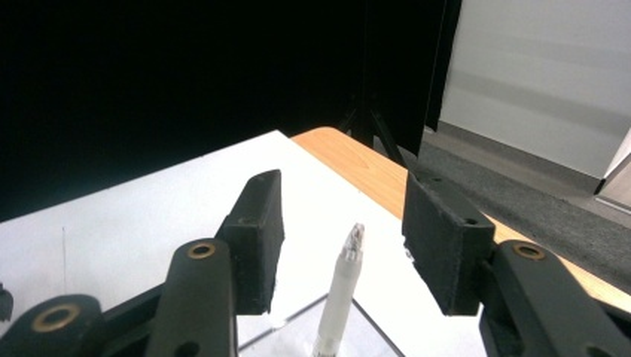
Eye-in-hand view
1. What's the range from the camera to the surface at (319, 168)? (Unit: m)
0.417
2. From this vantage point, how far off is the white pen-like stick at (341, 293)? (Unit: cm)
13.7
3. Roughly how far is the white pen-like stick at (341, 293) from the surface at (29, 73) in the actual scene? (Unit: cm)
81.6
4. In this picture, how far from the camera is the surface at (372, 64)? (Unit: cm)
126.8
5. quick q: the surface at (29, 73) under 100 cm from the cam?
yes
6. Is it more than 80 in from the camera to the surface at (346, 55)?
no
